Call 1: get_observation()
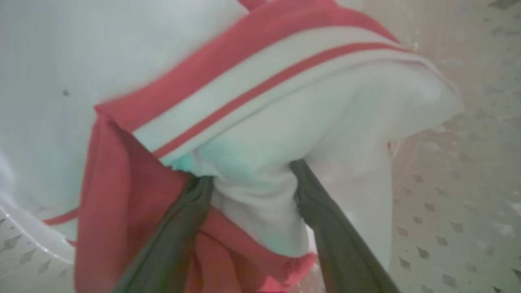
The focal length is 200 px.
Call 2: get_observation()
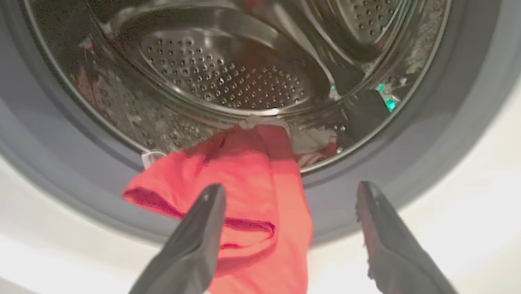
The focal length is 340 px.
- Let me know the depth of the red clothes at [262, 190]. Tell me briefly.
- 27.8 centimeters or so.
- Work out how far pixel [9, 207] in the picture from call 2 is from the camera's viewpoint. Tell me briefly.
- It's roughly 25.0 centimeters from the lens.
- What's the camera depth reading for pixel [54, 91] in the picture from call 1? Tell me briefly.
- Pixel [54, 91] in the picture from call 1 sits about 9.9 centimeters away.
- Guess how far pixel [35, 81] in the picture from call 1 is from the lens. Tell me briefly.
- Looks like 9.4 centimeters.
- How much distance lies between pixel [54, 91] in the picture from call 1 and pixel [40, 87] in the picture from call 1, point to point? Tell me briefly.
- Around 0.6 centimeters.
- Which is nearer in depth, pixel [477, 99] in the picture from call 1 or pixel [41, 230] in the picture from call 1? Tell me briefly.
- Looks like pixel [41, 230] in the picture from call 1.
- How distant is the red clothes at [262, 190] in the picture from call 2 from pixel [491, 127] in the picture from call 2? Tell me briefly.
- That's roughly 17.4 centimeters.
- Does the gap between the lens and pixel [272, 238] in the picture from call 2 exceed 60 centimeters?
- No.
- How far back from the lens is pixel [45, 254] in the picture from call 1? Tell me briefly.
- 12.2 centimeters, roughly.
